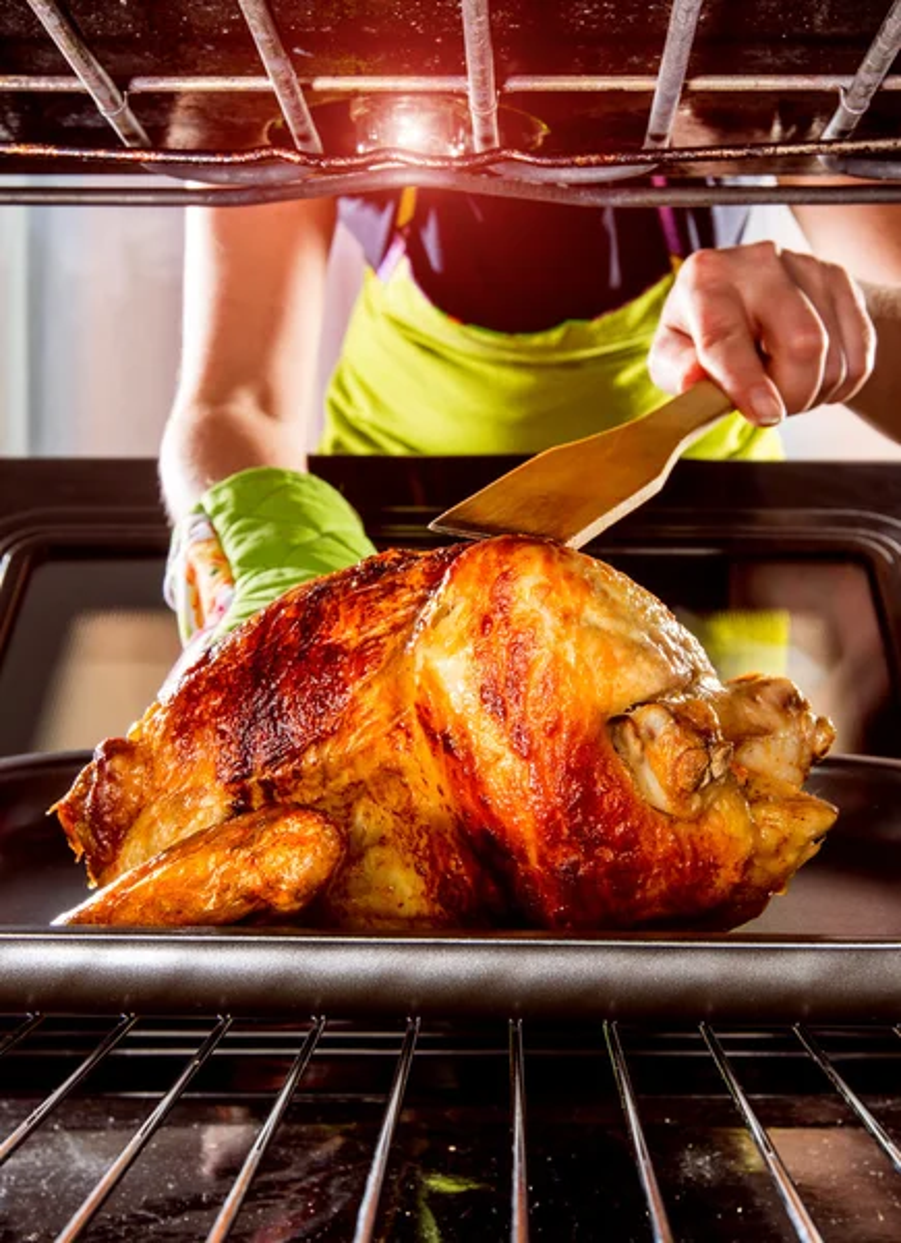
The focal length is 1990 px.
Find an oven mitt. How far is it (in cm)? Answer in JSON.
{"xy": [255, 550], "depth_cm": 125.5}
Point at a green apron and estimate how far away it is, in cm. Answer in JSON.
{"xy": [498, 382], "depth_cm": 167.1}
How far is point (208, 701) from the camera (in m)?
1.015
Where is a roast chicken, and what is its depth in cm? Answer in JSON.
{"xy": [454, 761], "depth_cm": 95.6}
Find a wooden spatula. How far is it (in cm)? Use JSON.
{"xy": [589, 477], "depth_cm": 99.2}
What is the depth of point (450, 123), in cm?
92.9
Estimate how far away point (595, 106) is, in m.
0.920
